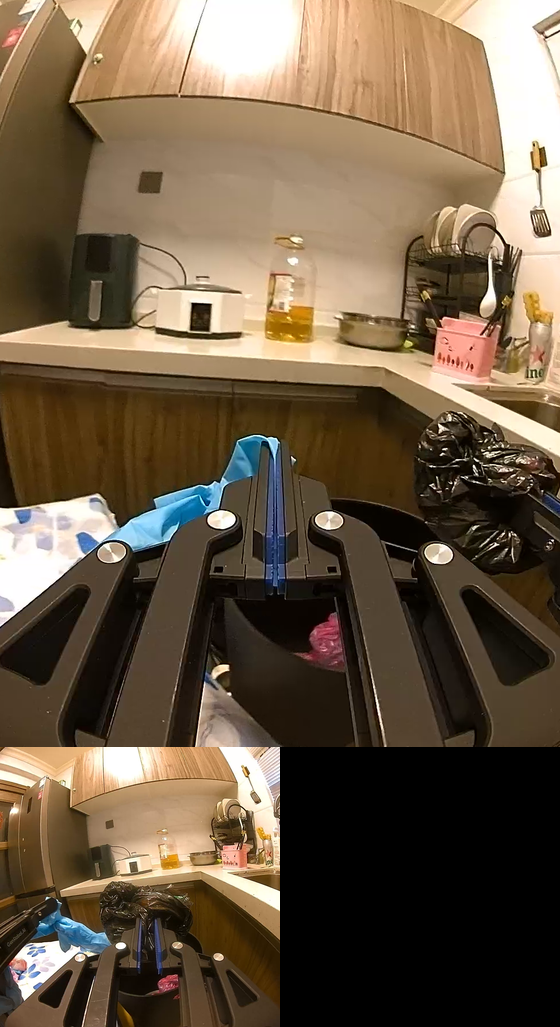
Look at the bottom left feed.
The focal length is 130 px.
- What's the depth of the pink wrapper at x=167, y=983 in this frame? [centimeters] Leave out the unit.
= 32.3
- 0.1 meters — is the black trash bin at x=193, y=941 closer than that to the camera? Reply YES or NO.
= NO
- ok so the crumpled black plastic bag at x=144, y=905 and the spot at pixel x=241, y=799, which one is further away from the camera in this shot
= spot at pixel x=241, y=799
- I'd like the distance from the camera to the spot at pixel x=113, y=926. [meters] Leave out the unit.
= 0.129
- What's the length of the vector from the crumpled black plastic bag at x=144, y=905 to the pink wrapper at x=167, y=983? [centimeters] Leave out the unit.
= 35.2
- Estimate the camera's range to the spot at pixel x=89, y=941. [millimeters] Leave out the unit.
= 178
